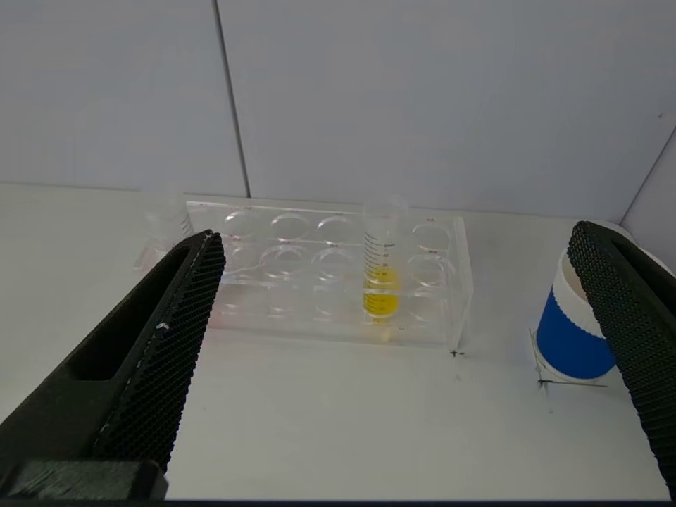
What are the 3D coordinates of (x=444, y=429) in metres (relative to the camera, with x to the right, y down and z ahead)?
(0.075, 0.123, 0.315)

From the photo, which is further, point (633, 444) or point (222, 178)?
point (222, 178)

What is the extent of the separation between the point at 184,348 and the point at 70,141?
454 mm

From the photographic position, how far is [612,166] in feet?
1.401

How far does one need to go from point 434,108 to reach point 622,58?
6.06 inches

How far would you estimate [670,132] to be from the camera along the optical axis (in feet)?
1.304

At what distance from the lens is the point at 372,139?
0.431 meters

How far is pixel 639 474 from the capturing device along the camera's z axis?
11.47 inches

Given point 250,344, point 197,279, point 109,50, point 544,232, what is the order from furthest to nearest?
point 544,232 > point 109,50 > point 250,344 > point 197,279

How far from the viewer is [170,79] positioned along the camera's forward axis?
409 millimetres

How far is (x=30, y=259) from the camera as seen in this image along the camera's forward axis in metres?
0.434

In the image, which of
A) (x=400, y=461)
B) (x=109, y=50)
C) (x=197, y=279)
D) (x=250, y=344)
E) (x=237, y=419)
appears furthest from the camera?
(x=109, y=50)

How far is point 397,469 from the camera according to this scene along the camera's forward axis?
0.973 feet

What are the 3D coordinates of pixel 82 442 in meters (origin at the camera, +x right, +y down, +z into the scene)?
(-0.036, 0.027, 0.066)

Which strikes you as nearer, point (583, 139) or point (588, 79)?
point (588, 79)

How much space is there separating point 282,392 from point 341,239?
12.2cm

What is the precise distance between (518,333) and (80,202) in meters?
0.452

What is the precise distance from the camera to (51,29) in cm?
38.9

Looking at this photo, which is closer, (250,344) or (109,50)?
(250,344)

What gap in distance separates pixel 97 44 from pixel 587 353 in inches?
17.87

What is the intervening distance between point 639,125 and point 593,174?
5.8cm

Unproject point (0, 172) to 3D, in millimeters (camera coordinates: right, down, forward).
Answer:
(-360, -87, 506)

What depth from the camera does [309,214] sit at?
0.370m
